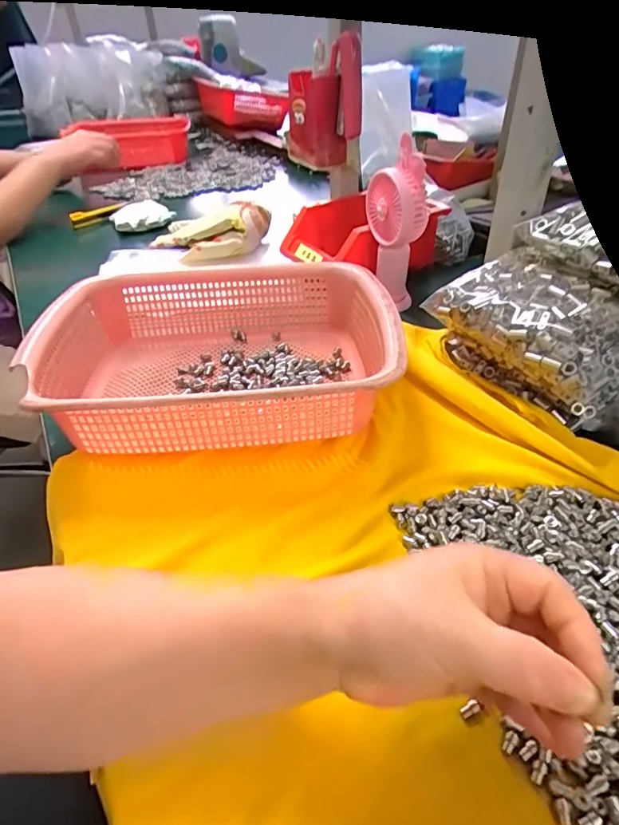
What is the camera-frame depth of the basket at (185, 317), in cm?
43.8
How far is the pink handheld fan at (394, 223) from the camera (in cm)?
53.7
